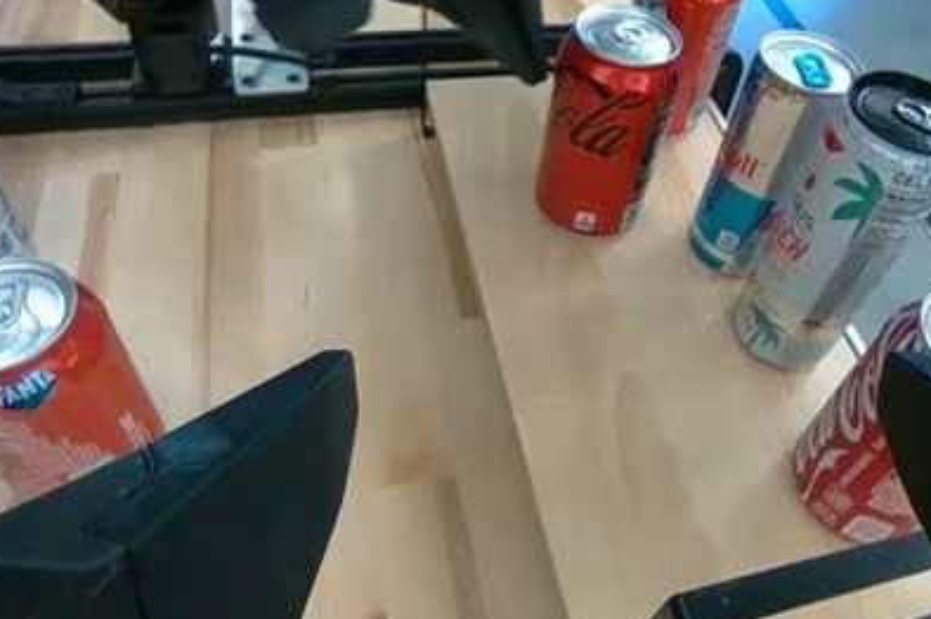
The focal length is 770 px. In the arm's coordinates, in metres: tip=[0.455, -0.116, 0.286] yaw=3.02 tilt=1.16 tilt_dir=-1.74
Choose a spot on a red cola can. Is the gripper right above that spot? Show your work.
Red cola can: pixel (620, 50)
Spot straight below the gripper: below the image
Offset right in the image ~ 0.027 m
Offset up in the image ~ 0.272 m
Image right, in the arm's axes = (cos(yaw), sin(yaw)) = (cos(3.02), sin(3.02)) = (-0.993, 0.121)
Image up, in the arm's axes = (-sin(yaw), cos(yaw)) = (-0.121, -0.993)
Move = offset right * image right + offset up * image up = 0.027 * (-0.993, 0.121) + 0.272 * (-0.121, -0.993) = (-0.060, -0.267) m
New position = tip + move = (0.455, -0.116) + (-0.060, -0.267) = (0.395, -0.383) m
Length of the move = sqrt((-0.060)**2 + (-0.267)**2) = 0.274 m
Lined up (within 0.02 m)? 0.274 >= 0.02, so no
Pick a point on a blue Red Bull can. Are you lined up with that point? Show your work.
Blue Red Bull can: pixel (792, 102)
Spot straight below the gripper: below the image
Offset right in the image ~ 0.107 m
Offset up in the image ~ 0.242 m
Image right, in the arm's axes = (cos(yaw), sin(yaw)) = (cos(3.02), sin(3.02)) = (-0.993, 0.121)
Image up, in the arm's axes = (-sin(yaw), cos(yaw)) = (-0.121, -0.993)
Move = offset right * image right + offset up * image up = 0.107 * (-0.993, 0.121) + 0.242 * (-0.121, -0.993) = (-0.136, -0.227) m
New position = tip + move = (0.455, -0.116) + (-0.136, -0.227) = (0.319, -0.343) m
Length of the move = sqrt((-0.136)**2 + (-0.227)**2) = 0.265 m
Lined up (within 0.02 m)? 0.265 >= 0.02, so no
